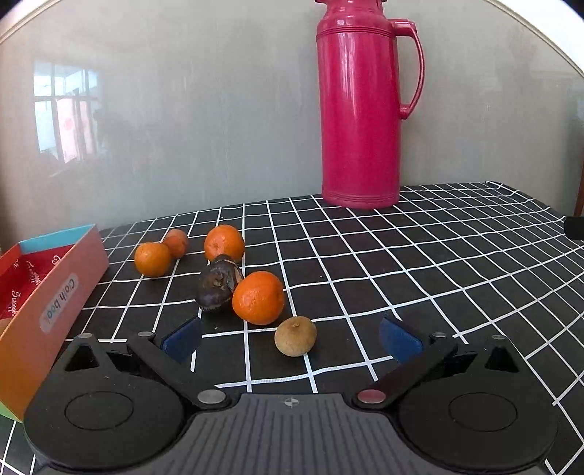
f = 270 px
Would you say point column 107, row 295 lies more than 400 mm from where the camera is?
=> no
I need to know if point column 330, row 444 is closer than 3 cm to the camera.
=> no
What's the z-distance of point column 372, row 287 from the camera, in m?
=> about 0.237 m
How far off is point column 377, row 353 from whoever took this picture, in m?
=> about 0.170 m
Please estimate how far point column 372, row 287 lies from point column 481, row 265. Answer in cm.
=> about 13.9 cm
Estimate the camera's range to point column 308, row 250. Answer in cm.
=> about 30.2 cm
